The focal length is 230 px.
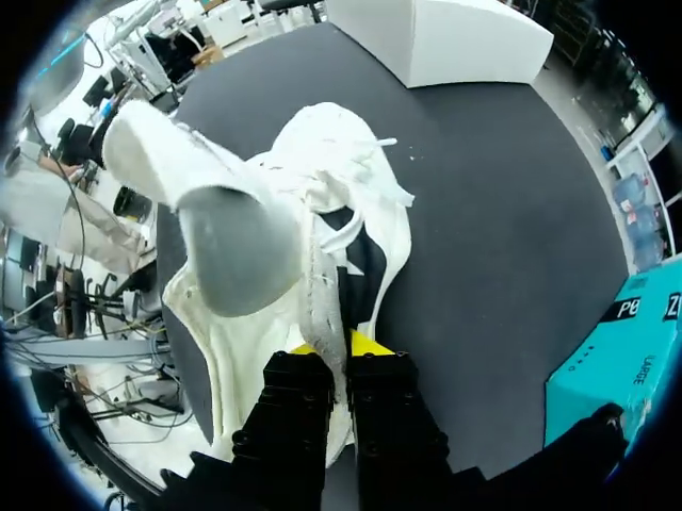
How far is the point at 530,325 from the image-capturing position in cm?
16.0

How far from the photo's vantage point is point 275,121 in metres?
0.256

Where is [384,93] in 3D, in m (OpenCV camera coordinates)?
(0.055, -0.211, 0.244)

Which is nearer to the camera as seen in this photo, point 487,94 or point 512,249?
point 512,249

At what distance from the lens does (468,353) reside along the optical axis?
166mm

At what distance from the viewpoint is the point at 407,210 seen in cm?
20.4

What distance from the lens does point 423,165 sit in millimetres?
213

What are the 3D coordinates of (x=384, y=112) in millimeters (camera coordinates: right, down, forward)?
(51, -170, 236)

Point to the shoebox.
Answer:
(448, 36)

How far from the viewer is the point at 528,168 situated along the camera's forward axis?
196mm

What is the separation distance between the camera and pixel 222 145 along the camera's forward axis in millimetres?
262

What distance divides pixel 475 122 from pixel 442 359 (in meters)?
0.278

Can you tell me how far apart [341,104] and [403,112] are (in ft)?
0.260

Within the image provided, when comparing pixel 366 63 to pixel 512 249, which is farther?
pixel 366 63

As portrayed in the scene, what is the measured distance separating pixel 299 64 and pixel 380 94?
17.8cm

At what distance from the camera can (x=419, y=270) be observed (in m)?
0.190

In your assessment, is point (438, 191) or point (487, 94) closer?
point (438, 191)

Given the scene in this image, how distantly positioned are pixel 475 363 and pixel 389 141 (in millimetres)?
243

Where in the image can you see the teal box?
[629,341]
